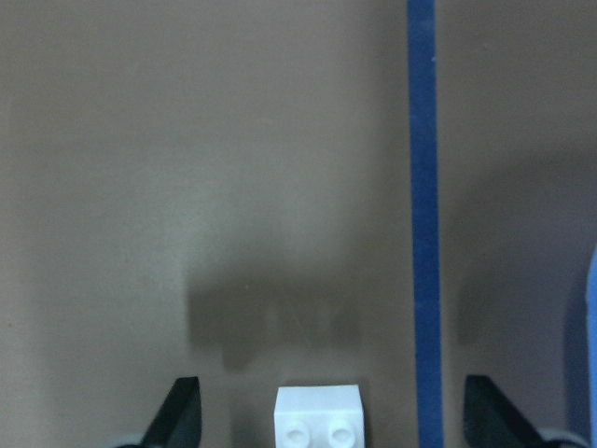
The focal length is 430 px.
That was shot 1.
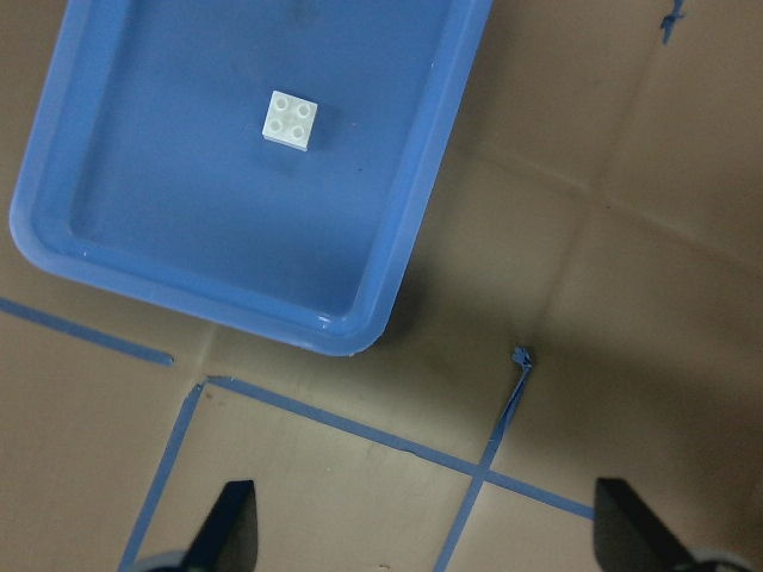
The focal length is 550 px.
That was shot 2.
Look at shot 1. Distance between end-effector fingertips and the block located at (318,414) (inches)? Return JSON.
{"estimate_in": 0.5}
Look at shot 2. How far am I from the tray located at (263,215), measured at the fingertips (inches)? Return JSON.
{"estimate_in": 11.8}
